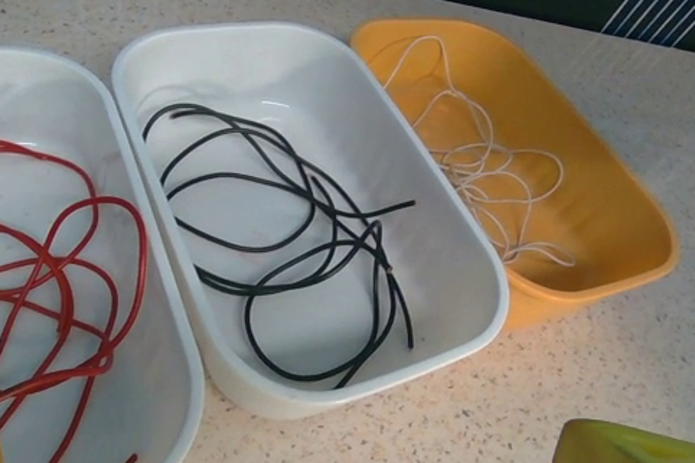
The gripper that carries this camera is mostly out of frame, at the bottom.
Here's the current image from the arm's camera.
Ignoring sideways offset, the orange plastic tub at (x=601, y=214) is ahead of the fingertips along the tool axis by 0.299 meters.
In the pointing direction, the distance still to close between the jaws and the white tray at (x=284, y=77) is 0.340 meters.
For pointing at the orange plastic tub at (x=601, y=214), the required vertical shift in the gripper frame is down.
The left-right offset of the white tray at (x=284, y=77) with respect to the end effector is 0.005 meters right.
